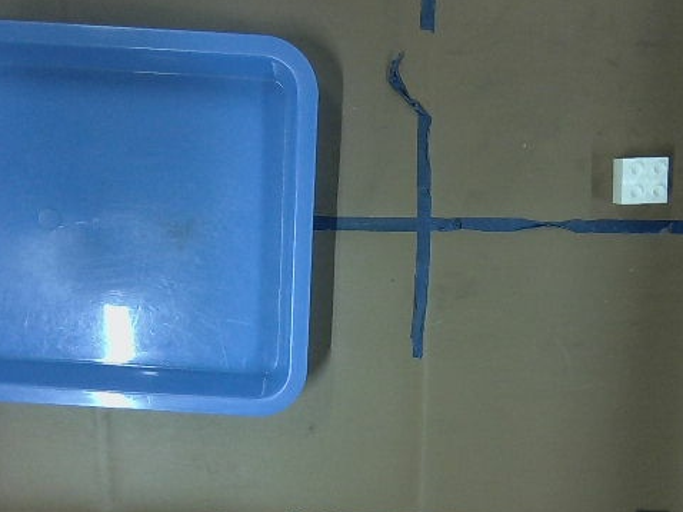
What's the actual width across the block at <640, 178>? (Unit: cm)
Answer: 3.6 cm
